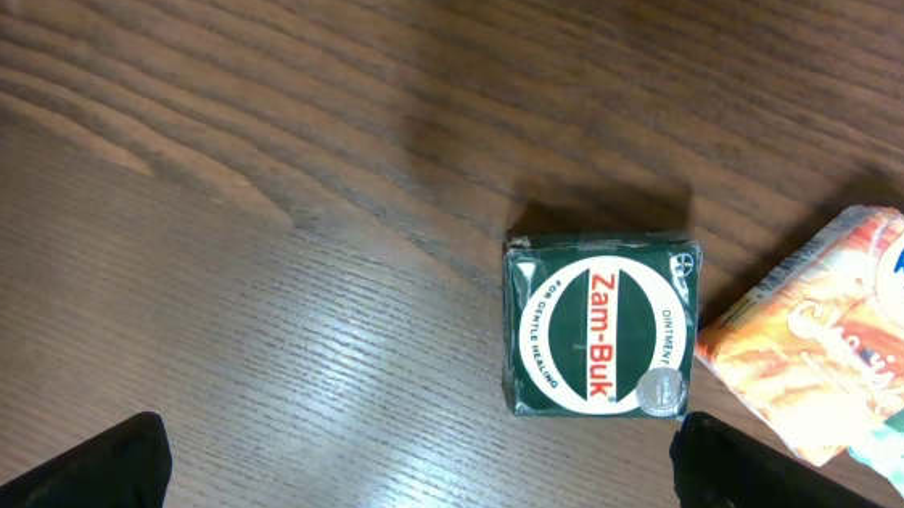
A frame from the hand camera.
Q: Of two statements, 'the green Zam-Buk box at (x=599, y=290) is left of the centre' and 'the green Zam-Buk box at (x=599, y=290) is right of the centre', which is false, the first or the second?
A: The first
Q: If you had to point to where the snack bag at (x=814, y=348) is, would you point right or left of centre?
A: Right
